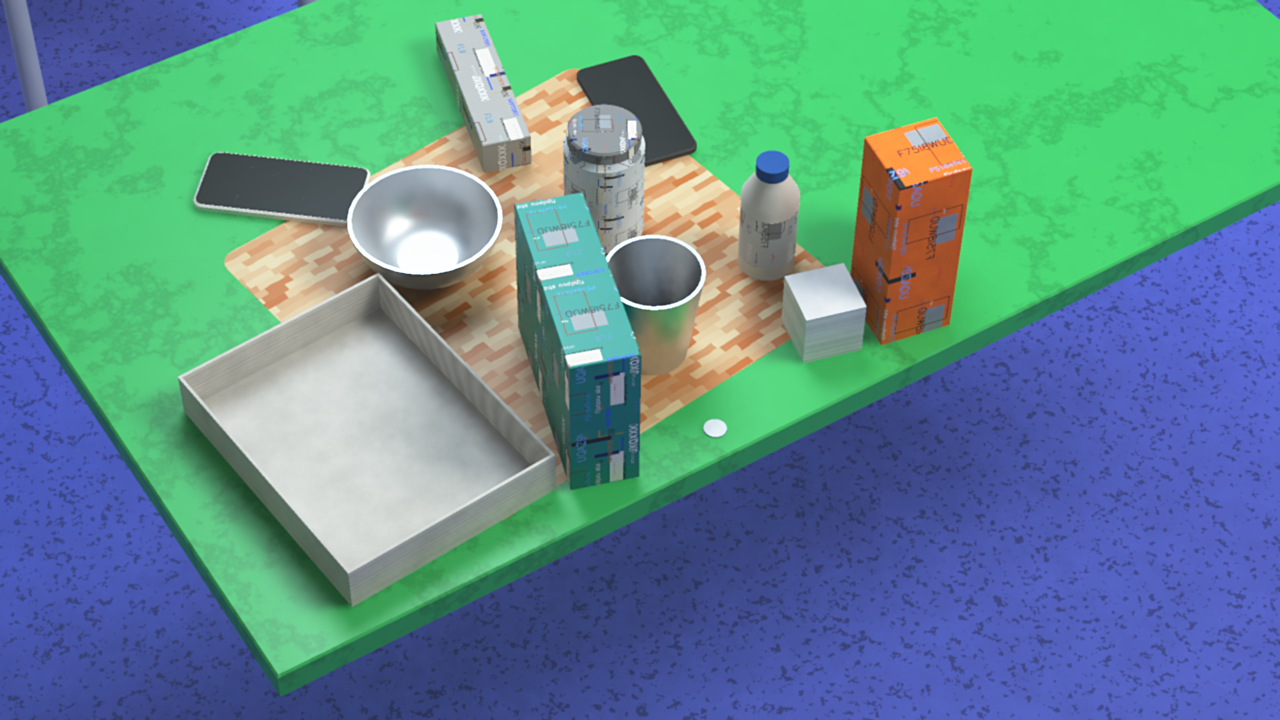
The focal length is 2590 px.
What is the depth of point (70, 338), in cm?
232.9
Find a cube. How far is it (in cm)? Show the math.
Pixel: (823, 313)
Endpoints: (813, 270), (833, 355)
Size in pixels = √((833 - 813)² + (355 - 270)²) = 87 px
Actual size ≈ 7.8 cm
Depth = focal length × actual size / size in pixels = 2590 × 7.8 / 87 = 232.2 cm
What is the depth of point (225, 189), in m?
2.447
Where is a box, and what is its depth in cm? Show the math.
Pixel: (578, 341)
Endpoints: (534, 201), (624, 479)
Size in pixels = √((624 - 534)² + (479 - 201)²) = 292 px
Actual size ≈ 25.1 cm
Depth = focal length × actual size / size in pixels = 2590 × 25.1 / 292 = 222.6 cm
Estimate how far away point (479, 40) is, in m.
2.552
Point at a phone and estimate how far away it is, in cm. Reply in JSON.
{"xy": [644, 101], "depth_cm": 253.7}
